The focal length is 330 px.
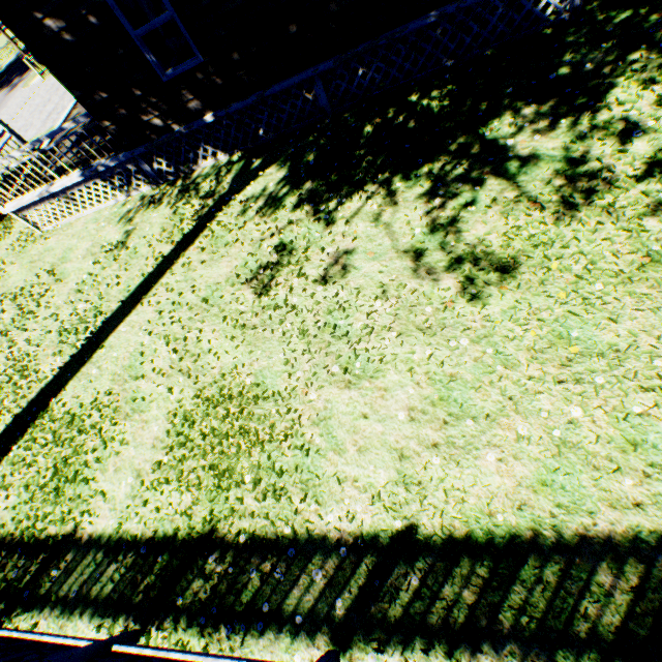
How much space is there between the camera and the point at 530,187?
491 centimetres

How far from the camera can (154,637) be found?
386cm

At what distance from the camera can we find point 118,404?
589 cm

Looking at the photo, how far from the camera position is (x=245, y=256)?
6.53 m

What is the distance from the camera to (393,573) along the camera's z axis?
3.37 meters

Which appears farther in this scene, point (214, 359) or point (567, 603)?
point (214, 359)

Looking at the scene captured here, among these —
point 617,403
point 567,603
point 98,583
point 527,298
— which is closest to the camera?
point 567,603

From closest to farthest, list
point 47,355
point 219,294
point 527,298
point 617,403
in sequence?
1. point 617,403
2. point 527,298
3. point 219,294
4. point 47,355

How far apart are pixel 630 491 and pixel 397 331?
281 cm

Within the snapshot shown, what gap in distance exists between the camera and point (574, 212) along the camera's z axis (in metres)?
4.47

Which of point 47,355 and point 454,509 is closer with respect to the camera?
point 454,509

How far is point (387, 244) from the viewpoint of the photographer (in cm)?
538

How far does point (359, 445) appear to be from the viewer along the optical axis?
13.4 feet

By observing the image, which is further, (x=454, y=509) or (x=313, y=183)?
(x=313, y=183)

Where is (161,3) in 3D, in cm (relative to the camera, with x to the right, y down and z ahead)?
(-546, -1056, 1068)

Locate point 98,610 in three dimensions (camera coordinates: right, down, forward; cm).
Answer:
(-301, 362, 429)

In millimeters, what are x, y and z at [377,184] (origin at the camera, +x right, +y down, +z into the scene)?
(852, -2708, 6125)

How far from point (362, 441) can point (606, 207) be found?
14.3 feet

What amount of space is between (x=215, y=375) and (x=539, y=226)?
17.3 ft

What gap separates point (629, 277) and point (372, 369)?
10.3 feet

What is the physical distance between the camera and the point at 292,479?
418 cm

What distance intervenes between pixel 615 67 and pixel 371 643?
870 cm

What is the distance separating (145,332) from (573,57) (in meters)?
9.29
